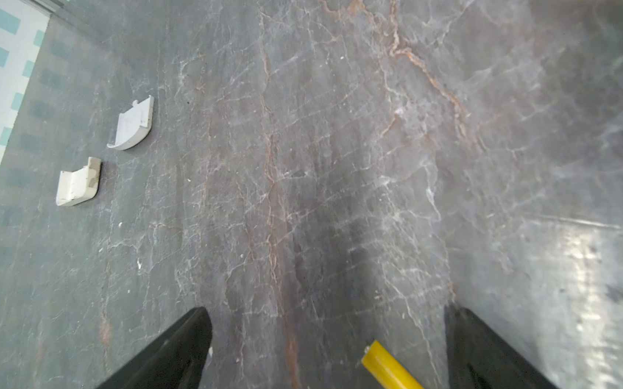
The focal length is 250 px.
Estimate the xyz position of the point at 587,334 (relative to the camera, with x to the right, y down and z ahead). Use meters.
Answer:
(0.093, 0.044, 0.078)

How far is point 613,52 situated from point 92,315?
0.353 meters

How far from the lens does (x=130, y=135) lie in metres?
0.239

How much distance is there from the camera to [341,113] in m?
0.139

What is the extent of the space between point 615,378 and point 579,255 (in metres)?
0.035

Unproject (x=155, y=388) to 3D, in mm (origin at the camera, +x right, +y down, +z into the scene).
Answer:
(-43, 50, 74)

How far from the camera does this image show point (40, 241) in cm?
29.2

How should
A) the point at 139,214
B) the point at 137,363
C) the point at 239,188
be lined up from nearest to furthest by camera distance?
the point at 137,363, the point at 239,188, the point at 139,214

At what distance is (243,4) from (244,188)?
149mm

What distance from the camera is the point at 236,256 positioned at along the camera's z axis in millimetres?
157

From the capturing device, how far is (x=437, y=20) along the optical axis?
0.122 metres

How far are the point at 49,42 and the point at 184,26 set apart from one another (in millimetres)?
374

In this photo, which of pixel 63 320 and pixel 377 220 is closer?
pixel 377 220

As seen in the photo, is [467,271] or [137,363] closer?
[137,363]

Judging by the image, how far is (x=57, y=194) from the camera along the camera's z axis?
0.270 meters

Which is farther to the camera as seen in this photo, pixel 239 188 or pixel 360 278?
pixel 239 188

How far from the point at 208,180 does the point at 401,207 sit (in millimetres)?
135

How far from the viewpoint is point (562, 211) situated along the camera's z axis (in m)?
0.086

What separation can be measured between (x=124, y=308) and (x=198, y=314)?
0.150 meters

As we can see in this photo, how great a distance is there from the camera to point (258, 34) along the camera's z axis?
187 millimetres

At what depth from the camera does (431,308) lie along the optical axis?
0.102m

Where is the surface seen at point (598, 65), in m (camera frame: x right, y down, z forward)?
(0.113, -0.047, 0.087)

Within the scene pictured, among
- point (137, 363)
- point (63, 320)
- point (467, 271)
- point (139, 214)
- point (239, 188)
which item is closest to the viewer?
point (137, 363)
